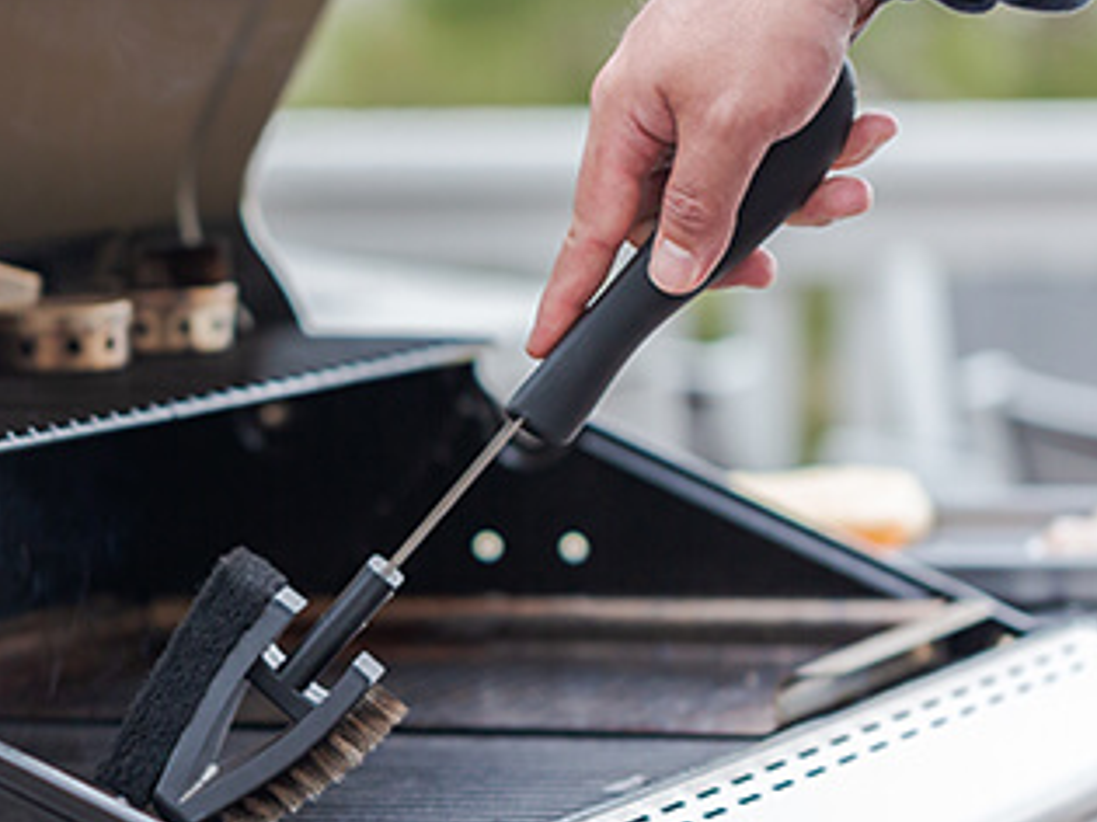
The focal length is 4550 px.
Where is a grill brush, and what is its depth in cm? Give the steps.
Pixel: (266, 597)
Opposite edges: (148, 806), (851, 81)
Apparent size = √((851 - 148)² + (806 - 81)²) = 1010 px
Physical size ≈ 40.0 cm
Distance from the camera = focal length × physical size / apparent size = 4550 × 40.0 / 1010 = 180.2 cm
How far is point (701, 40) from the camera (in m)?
1.800
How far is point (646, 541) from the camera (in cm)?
226.9
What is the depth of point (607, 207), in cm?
184.2
